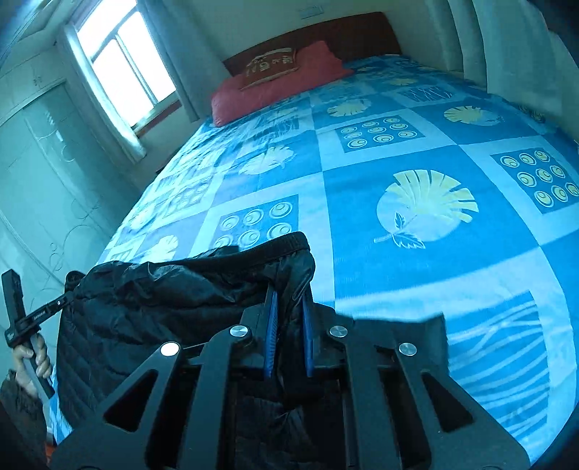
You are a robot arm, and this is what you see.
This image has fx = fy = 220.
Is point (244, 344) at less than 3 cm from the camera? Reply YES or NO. NO
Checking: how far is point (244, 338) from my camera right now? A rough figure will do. 7 cm
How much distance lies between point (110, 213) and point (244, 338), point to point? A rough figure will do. 253 cm
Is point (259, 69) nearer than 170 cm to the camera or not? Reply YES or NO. YES
